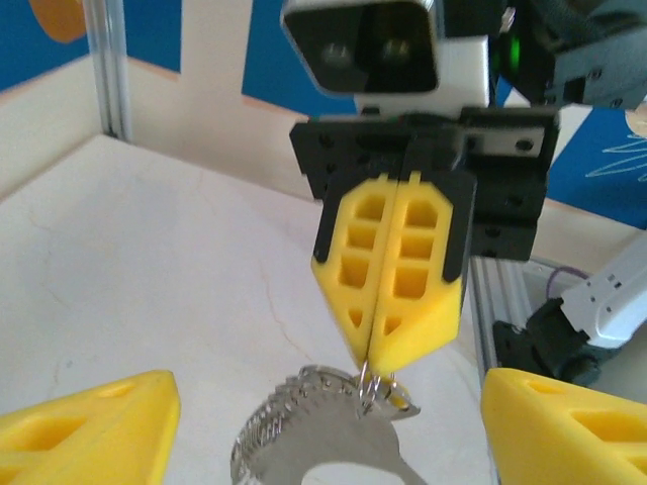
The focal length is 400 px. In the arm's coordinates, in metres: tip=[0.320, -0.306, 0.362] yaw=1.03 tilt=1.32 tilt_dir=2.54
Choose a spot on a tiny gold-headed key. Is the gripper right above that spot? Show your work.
Tiny gold-headed key: pixel (401, 403)
Spot straight below the gripper: below the image
Offset right in the image ≈ 0.034 m
Offset up in the image ≈ 0.018 m
Image right, in the arm's axes = (cos(yaw), sin(yaw)) = (cos(1.03), sin(1.03)) = (0.515, 0.857)
Image up, in the arm's axes = (-sin(yaw), cos(yaw)) = (-0.857, 0.515)
Move = offset right × image right + offset up × image up = 0.034 × (0.515, 0.857) + 0.018 × (-0.857, 0.515) = (0.002, 0.038) m
Target = tip + move = (0.320, -0.306) + (0.002, 0.038) = (0.322, -0.268) m
Length of the move = √(0.002² + 0.038²) = 0.038 m
Lined up (within 0.02 m)? 0.038 ≥ 0.02, so no
